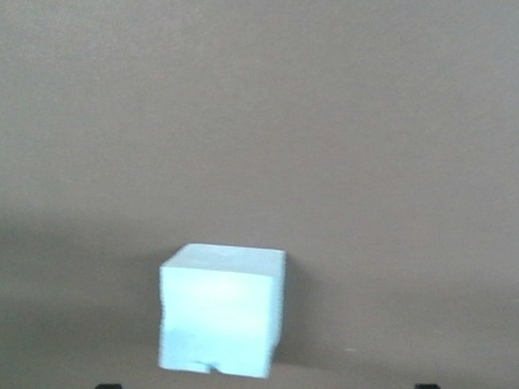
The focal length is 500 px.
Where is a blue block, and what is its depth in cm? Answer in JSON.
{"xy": [222, 309], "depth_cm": 26.9}
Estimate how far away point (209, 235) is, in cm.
32.2
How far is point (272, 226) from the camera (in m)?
0.32
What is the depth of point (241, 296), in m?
0.27
